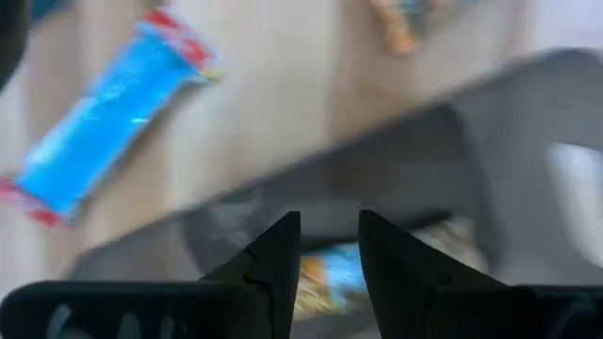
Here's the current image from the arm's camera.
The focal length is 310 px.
farther one between the surface at (584,249) and the surface at (252,24):
the surface at (584,249)
the surface at (338,146)/the surface at (126,70) closer to camera:
the surface at (126,70)
line length the surface at (338,146) to the surface at (186,181):
91 mm
the surface at (433,157) distance to camera:
183 mm
the surface at (461,211) distance from viewpoint:
190 mm
the surface at (186,181) camera range:
178 mm
